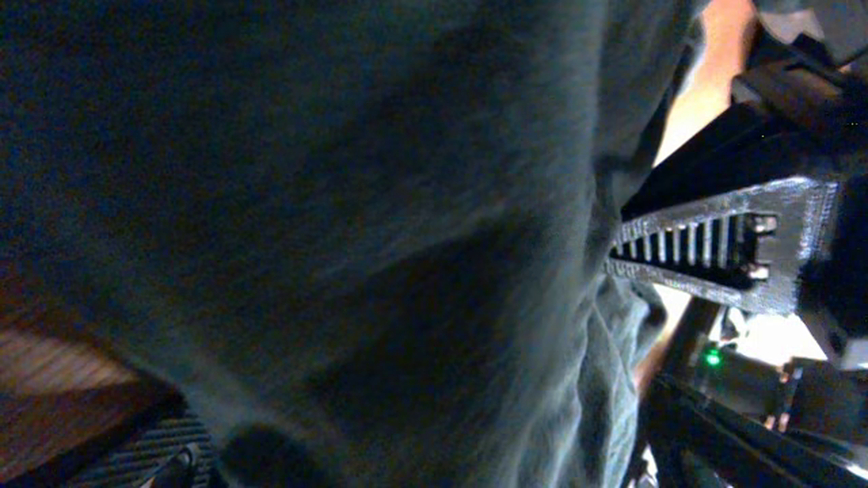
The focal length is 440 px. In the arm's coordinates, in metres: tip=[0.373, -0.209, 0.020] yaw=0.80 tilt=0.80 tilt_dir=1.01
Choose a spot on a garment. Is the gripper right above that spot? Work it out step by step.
Garment: pixel (320, 180)
Spot straight below the gripper: (396, 378)
Offset right in the image ≈ -0.011 m
Offset up in the image ≈ 0.046 m
Image right, in the arm's axes = (cos(yaw), sin(yaw)) = (cos(0.80), sin(0.80)) = (0.697, 0.717)
Image up, in the arm's axes = (-sin(yaw), cos(yaw)) = (-0.717, 0.697)
Move = offset right × image right + offset up × image up = -0.011 × (0.697, 0.717) + 0.046 × (-0.717, 0.697) = (-0.041, 0.024) m
Target = tip + move = (0.373, -0.209) + (-0.041, 0.024) = (0.332, -0.185) m
Length of the move = √((-0.041)² + 0.024²) = 0.048 m
Lined up (within 0.02 m)? 0.048 ≥ 0.02, so no
